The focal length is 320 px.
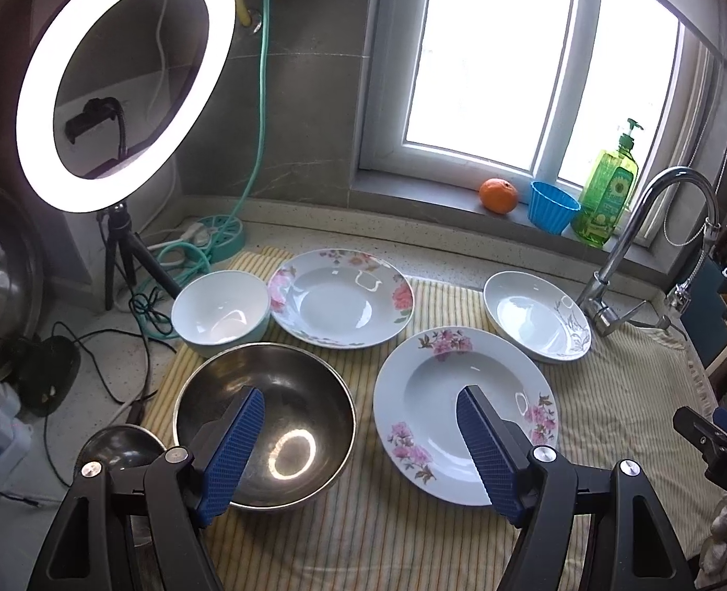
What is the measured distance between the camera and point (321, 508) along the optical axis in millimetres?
229

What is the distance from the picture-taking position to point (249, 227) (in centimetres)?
58.3

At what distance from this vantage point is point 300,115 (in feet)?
1.51

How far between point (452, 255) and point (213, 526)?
0.56m

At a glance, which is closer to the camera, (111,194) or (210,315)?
(111,194)

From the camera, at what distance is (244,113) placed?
0.46 m

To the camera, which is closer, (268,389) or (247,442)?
(247,442)

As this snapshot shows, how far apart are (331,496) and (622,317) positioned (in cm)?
49.2

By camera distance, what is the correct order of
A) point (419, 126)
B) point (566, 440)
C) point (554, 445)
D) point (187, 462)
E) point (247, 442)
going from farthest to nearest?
point (419, 126), point (566, 440), point (554, 445), point (247, 442), point (187, 462)

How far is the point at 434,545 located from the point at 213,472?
243 mm

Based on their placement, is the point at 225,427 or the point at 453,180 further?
the point at 453,180

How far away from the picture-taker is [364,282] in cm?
43.2

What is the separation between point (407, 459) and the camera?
0.817ft

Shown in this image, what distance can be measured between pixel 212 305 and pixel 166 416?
0.439 feet

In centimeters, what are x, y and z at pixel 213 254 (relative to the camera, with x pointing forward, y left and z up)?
(48.5, 24.6, 6.8)

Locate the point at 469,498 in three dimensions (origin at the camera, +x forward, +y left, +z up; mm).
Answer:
(225, -92, -174)

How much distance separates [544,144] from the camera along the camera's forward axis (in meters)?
0.54

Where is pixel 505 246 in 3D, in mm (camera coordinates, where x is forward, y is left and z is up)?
(562, -270, 93)

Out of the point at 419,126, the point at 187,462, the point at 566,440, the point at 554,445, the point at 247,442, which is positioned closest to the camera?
the point at 187,462

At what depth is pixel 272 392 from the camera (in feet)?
0.88

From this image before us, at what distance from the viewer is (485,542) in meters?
0.21

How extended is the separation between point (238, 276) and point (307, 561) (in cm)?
30.0

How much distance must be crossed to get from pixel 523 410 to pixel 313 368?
0.746ft
